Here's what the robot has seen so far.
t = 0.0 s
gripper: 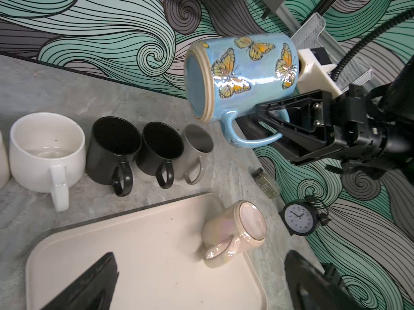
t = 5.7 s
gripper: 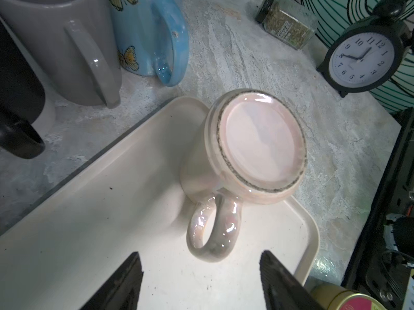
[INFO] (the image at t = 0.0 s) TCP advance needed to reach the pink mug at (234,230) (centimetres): 17
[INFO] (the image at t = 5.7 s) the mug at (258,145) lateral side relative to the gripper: right
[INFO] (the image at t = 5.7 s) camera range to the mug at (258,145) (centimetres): 12
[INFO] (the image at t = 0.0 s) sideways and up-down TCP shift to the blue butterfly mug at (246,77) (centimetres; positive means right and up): (5, 8)
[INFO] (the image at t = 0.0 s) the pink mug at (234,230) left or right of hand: right
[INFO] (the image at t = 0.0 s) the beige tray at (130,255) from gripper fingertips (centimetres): 25
